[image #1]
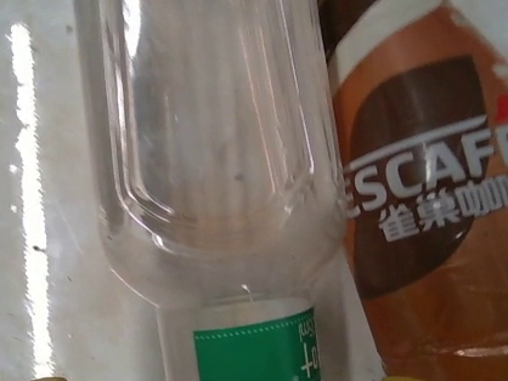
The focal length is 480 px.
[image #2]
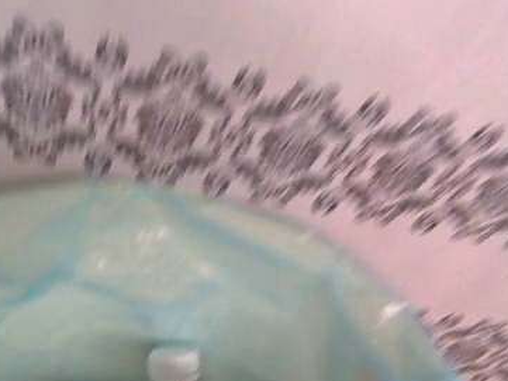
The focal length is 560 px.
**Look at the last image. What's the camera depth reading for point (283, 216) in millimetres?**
~300 millimetres

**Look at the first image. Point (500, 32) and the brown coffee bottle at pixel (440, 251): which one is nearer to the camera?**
The brown coffee bottle at pixel (440, 251)

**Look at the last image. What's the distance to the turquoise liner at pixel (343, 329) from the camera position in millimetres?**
~285 millimetres

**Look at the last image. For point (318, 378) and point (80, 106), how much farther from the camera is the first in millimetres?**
~42 millimetres

